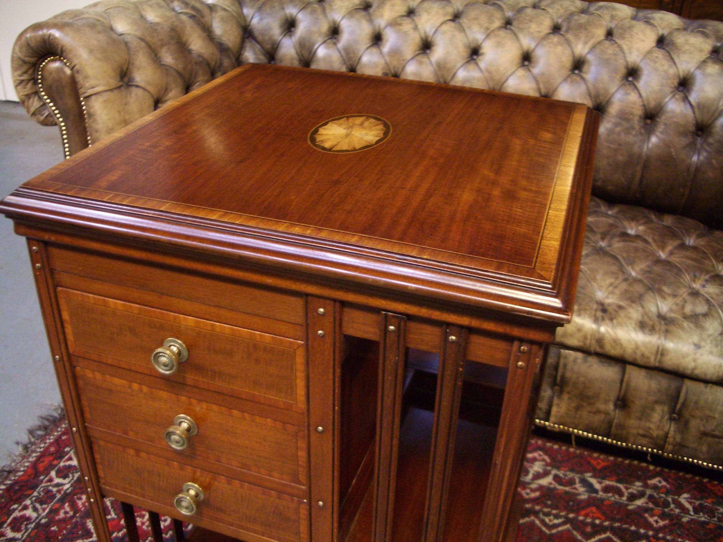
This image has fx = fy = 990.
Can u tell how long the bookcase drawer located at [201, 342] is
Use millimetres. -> 204
